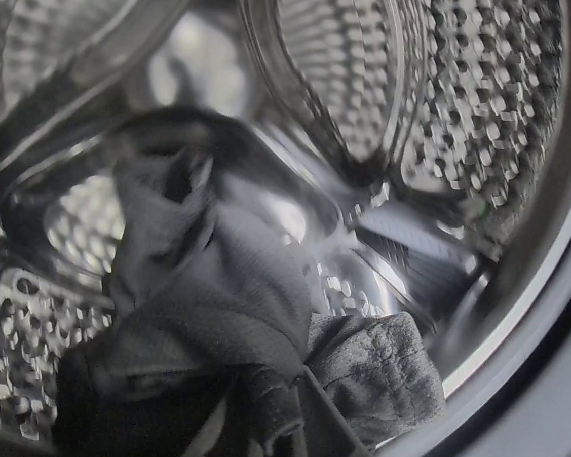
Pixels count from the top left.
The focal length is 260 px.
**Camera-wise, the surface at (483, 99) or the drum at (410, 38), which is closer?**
The surface at (483, 99)

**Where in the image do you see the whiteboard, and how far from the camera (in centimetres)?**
Not in the image

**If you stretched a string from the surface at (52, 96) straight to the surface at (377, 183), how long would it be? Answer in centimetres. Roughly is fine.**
36 cm

